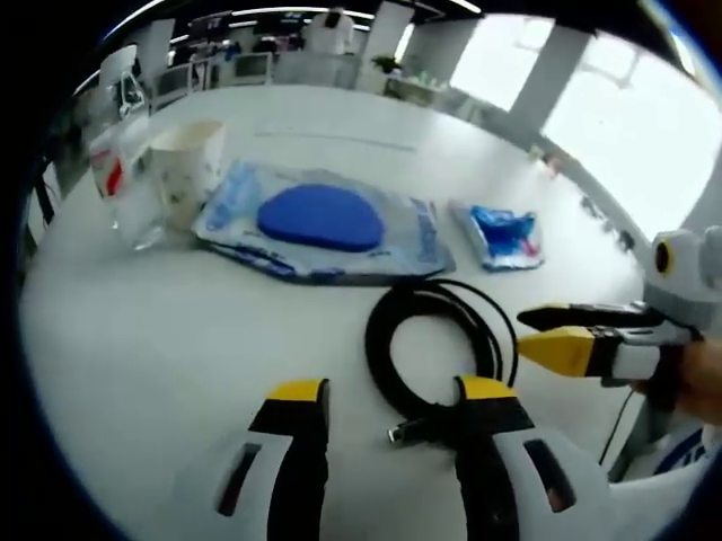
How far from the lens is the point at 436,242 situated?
20.4 cm

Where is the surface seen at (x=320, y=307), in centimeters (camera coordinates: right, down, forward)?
(-4.3, 2.0, 15.9)

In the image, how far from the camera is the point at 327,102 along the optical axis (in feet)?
1.658

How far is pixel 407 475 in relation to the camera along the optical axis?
105mm

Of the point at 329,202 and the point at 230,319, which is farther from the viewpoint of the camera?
the point at 329,202

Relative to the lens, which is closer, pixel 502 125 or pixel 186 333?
pixel 186 333

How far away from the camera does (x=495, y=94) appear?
2.232 metres

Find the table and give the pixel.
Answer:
[134,372]

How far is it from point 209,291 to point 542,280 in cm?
35.3

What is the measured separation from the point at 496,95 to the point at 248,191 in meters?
3.489

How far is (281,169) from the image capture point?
21.6 cm

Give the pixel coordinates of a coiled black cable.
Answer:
(433, 348)

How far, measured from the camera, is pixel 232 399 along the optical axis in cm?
10.3

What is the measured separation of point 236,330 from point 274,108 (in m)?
0.518

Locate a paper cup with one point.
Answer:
(186,170)

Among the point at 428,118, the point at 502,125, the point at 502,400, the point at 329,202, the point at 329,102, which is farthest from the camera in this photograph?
the point at 502,125

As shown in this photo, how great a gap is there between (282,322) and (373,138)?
1.229 ft

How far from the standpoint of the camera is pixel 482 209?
0.312 meters

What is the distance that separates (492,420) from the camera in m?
0.073

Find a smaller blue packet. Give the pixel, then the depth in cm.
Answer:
(502, 233), 26.4 cm

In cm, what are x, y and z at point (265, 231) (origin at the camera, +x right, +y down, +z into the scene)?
(-9.5, -3.7, 17.3)

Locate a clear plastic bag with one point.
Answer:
[119, 186]
